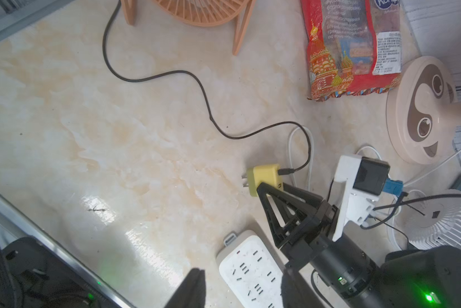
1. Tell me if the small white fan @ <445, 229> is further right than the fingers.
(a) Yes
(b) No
(a) Yes
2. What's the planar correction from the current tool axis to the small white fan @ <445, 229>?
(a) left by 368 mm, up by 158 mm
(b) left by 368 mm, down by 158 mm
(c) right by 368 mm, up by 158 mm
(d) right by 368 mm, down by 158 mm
(d) right by 368 mm, down by 158 mm
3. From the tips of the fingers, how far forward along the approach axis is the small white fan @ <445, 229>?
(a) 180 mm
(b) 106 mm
(a) 180 mm
